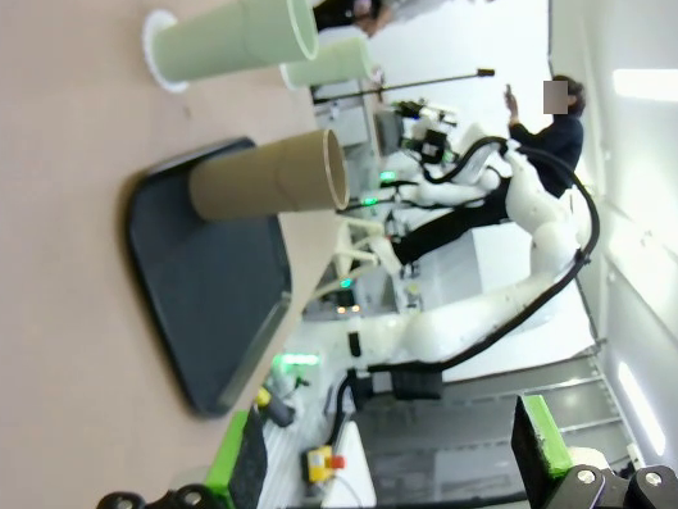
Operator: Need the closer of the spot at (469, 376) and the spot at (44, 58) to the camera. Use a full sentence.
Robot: Between the spot at (44, 58) and the spot at (469, 376), the nearer to the camera turns out to be the spot at (44, 58).
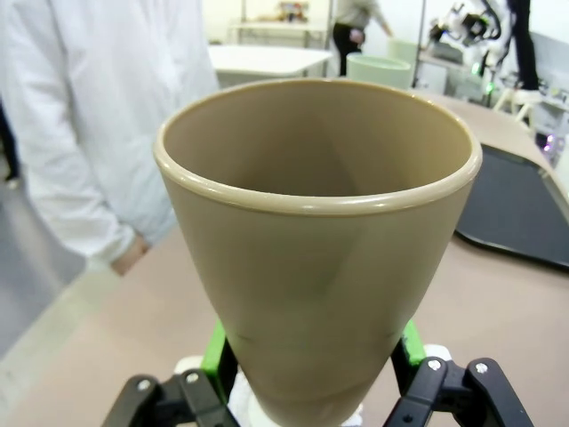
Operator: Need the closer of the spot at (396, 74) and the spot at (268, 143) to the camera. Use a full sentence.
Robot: Between the spot at (268, 143) and the spot at (396, 74), the nearer to the camera turns out to be the spot at (268, 143).
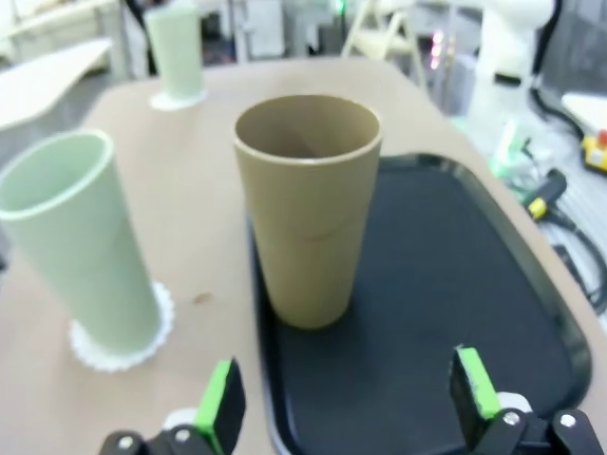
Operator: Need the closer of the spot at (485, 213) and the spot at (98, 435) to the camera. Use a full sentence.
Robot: Between the spot at (98, 435) and the spot at (485, 213), the nearer to the camera turns out to be the spot at (98, 435).
